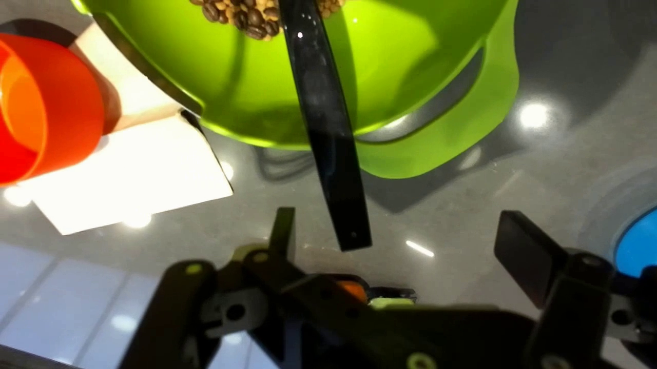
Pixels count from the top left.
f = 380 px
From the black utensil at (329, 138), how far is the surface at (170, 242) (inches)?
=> 9.1 inches
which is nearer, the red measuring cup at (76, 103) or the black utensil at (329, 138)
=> the black utensil
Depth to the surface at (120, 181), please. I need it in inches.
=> 11.8 inches
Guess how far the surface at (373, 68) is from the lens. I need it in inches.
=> 8.7 inches
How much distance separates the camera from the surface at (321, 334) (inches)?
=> 3.3 inches
